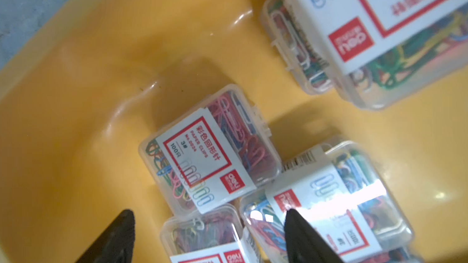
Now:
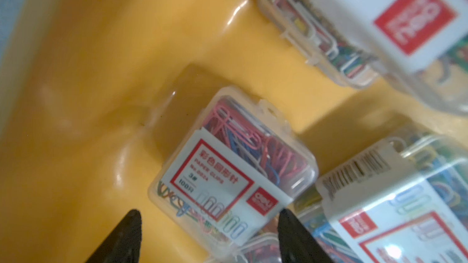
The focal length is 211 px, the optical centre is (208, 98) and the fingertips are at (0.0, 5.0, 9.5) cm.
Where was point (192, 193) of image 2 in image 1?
[178, 158]
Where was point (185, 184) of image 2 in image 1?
[176, 148]
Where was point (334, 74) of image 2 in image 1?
[304, 81]
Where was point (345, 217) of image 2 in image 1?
[278, 195]
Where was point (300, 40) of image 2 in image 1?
[285, 49]
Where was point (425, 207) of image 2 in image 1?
[335, 191]
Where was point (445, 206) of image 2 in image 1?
[348, 192]
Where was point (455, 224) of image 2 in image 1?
[356, 210]
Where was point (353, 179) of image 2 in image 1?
[290, 168]
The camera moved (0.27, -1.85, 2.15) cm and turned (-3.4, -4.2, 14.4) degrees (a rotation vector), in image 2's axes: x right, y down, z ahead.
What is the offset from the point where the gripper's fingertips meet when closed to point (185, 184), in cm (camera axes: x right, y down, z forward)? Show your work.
In image 1: (176, 148)
Lens distortion: small
With the camera's turn undone = (176, 148) rotated by (3.4, 4.2, -14.4) degrees = (203, 139)
Parallax in y = 139 - 184 = -45 px
Pixels from centre = 139 - 98 = 41 px
Depth = (focal length × move down - pixels from centre × move ahead) / parallax = (211 × (-1.85) - 41 × 2.15) / (-45) = (-390.35 - 88.15) / (-45) = -478.5 / (-45) = 10.6 cm
Right of the camera ≈ -1.1 cm
Down from the camera ≈ 4.0 cm
Offset = (right, down, depth) - fingertips = (-1.1, 4.0, 10.6) - (0.0, 5.0, 9.5) = (-1.1, -1.0, 1.1) cm
Between the fingers? maybe
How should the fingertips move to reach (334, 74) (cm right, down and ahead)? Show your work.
In image 1: (304, 81)
Lens distortion: small
With the camera's turn undone = (304, 81) rotated by (3.4, 4.2, -14.4) degrees = (315, 41)
Parallax in y = 41 - 74 = -33 px
Pixels from centre = 41 - 98 = -57 px
Depth = (focal length × move down - pixels from centre × move ahead) / parallax = (211 × (-1.85) - (-57) × 2.15) / (-33) = (-390.35 - (-122.55)) / (-33) = -267.8 / (-33) = 8.1 cm
Right of the camera = (x - centre x) × depth / focal length = (334 - 208) × 8.1 / 211 = 4.8 cm
Down from the camera = (y - centre y) × depth / focal length = (74 - 98) × 8.1 / 211 = -0.9 cm
Offset = (right, down, depth) - fingertips = (4.8, -0.9, 8.1) - (0.0, 5.0, 9.5) = (4.8, -5.9, -1.4) cm
Between the fingers? no
